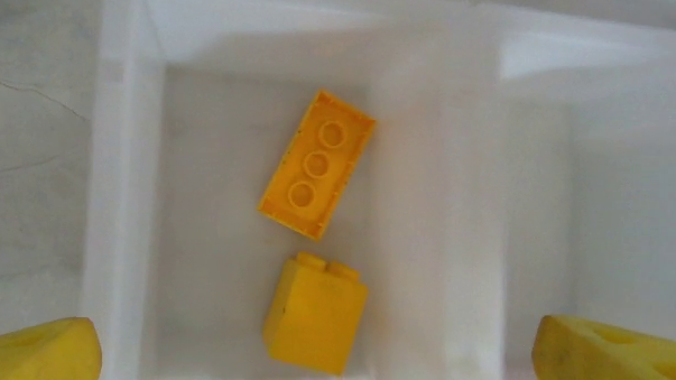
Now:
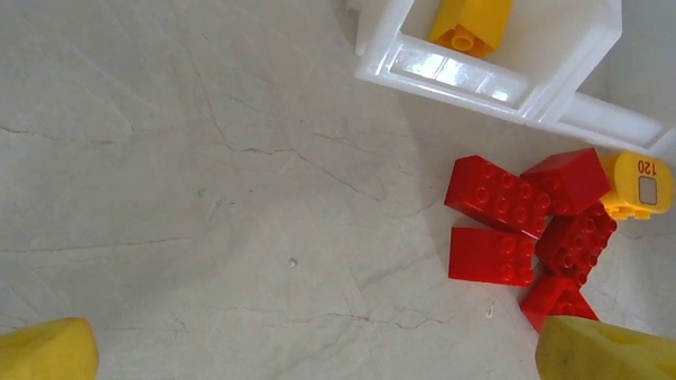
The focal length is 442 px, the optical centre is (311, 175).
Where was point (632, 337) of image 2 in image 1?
on the gripper
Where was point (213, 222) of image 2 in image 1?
out of view
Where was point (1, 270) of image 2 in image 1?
out of view
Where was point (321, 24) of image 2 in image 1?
hidden
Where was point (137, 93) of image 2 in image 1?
out of view
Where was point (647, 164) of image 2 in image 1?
out of view
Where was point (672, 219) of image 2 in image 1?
out of view
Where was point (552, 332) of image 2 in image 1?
on the gripper
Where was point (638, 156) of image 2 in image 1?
out of view
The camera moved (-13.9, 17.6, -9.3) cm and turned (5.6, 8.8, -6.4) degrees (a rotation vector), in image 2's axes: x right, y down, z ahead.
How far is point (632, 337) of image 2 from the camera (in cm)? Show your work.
Match in image 1: it moves with the camera, so can't triangulate
Depth by eye ≈ 7.9 cm
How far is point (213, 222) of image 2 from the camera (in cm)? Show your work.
Match in image 1: out of view, so can't triangulate
Depth by eye ≈ 22.2 cm
